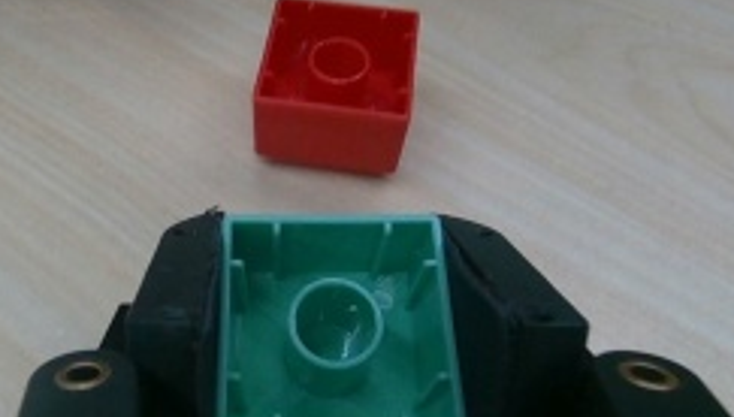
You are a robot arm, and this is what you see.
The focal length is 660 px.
The point at 490,333 is less than 10 cm from camera, true? Reply YES or NO.
Answer: YES
depth of the red brick at 336,86
Answer: About 13.8 cm
Pick the farther one: the point at 40,213 or the point at 397,376.
Answer: The point at 40,213
Looking at this photo, what's the depth of the point at 484,276?
Answer: About 8.4 cm
Kindly provide the distance between the red brick at 336,86 and the point at 215,367.
Answer: About 7.5 cm
How far does the camera sit from the point at 215,367?
Answer: About 7.8 cm
